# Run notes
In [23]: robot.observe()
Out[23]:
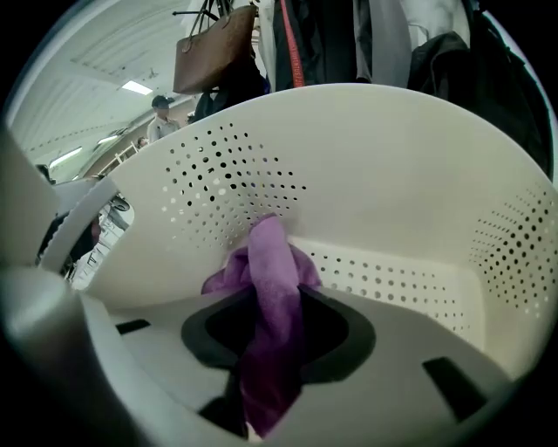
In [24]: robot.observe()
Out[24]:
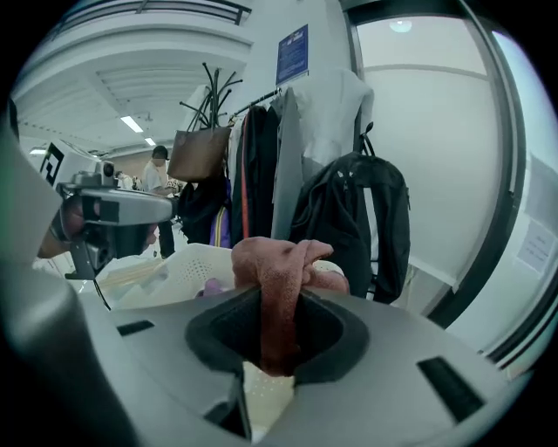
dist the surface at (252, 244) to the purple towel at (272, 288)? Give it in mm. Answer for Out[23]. Estimated: 38 millimeters.
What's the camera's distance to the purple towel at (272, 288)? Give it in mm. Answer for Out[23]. Somewhere near 92 millimeters.
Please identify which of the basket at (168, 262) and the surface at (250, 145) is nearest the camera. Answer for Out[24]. The basket at (168, 262), by the look of it.
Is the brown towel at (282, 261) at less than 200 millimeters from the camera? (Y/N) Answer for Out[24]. Y
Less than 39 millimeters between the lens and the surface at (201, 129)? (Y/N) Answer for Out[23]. N
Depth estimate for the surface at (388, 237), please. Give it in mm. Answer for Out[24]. I'd estimate 296 millimeters.
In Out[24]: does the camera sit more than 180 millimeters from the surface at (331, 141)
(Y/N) Y
